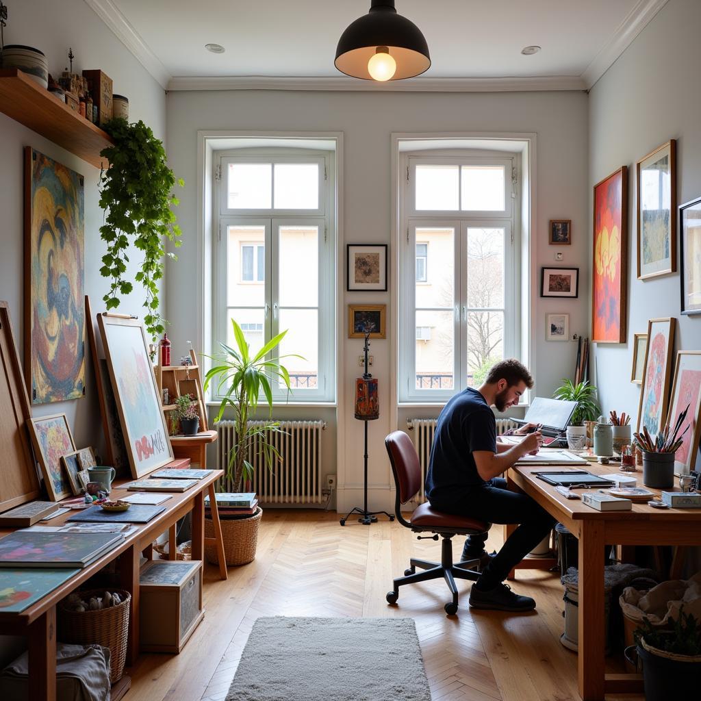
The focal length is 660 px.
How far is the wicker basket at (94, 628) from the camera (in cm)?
248.6
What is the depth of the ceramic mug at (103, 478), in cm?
305.7
